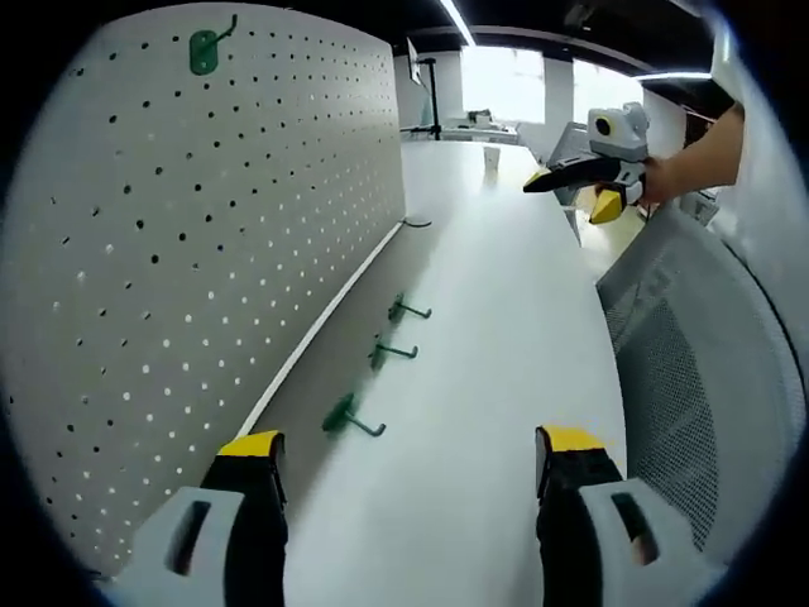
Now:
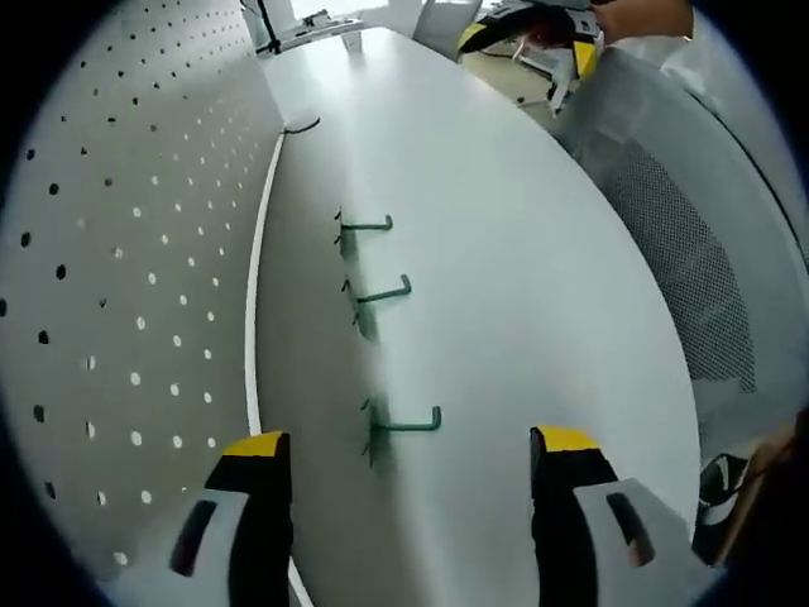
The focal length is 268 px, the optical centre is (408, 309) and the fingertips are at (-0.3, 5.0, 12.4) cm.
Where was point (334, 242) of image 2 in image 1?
[388, 309]
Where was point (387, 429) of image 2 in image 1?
[348, 418]
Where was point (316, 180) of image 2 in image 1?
[403, 266]
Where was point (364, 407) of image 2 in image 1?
[344, 399]
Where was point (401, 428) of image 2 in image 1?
[356, 422]
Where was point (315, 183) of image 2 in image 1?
[400, 269]
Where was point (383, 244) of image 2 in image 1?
[416, 325]
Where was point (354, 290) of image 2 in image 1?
[381, 340]
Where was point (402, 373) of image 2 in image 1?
[378, 396]
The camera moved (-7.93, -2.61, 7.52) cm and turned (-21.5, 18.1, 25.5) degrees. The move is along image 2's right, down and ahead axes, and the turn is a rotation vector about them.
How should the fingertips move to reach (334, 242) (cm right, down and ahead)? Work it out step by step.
Same point in image 1: (388, 309)
Lens distortion: too large to triangulate
Depth by eye ~ 19.6 cm
Right of the camera ~ -5.7 cm
Down from the camera ~ -5.1 cm
Offset = (right, down, depth) - fingertips = (-5.7, -5.1, 19.6) - (-0.3, 5.0, 12.4) = (-5.4, -10.1, 7.2) cm
Between the fingers? no
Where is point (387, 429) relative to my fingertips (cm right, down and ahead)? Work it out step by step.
Same point in image 1: (348, 418)
Lens distortion: small
Without the rotation = (348, 418) rotated by (21.5, -18.1, -25.5) degrees = (296, 353)
Shift in x = 296 - 387 = -91 px
Pixels from centre = 296 - 408 = -112 px
Depth = (focal length * move right - pixels from centre * move ahead) / shift = (268 * (-7.93) - (-112) * 7.52) / (-91) = (-2125.24 - (-842.24)) / (-91) = -1283 / (-91) = 14.1 cm
Right of the camera ~ -1.2 cm
Down from the camera ~ 6.9 cm
Offset = (right, down, depth) - fingertips = (-1.2, 6.9, 14.1) - (-0.3, 5.0, 12.4) = (-0.9, 1.9, 1.7) cm
Between the fingers? no
